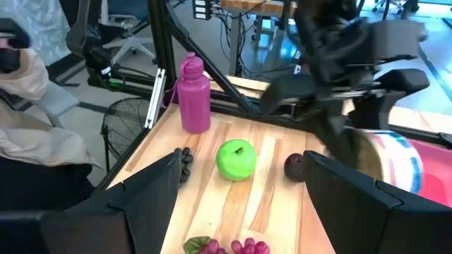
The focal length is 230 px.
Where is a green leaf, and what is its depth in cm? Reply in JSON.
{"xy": [195, 243], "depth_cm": 34.4}
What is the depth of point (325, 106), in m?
0.225
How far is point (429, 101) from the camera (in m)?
2.141
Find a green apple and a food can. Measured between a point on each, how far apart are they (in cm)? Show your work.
Green apple: at (236, 154), depth ≈ 43.5 cm
Food can: at (388, 158), depth ≈ 19.8 cm
Difference across the image ≈ 12.4 cm
Depth difference = 43.5 - 19.8 = 23.7 cm
Total distance = √(difference across the image² + depth difference²) = √(12.4² + 23.7²) = 26.7 cm
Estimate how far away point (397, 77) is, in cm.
25.4
